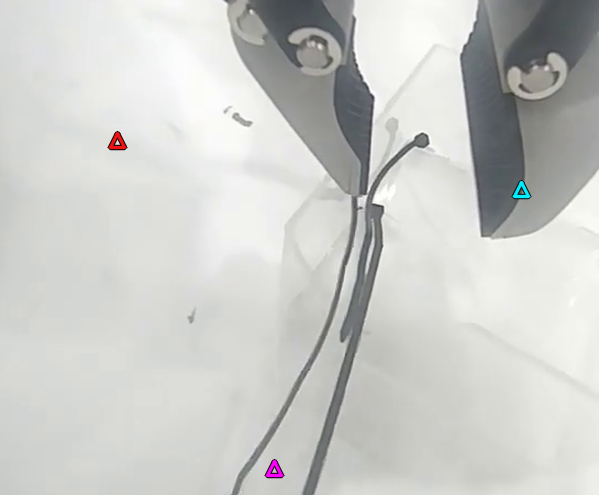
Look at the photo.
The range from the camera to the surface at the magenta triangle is five inches.
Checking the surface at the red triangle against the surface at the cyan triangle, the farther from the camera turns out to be the surface at the red triangle.
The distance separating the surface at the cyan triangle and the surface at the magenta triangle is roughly three inches.
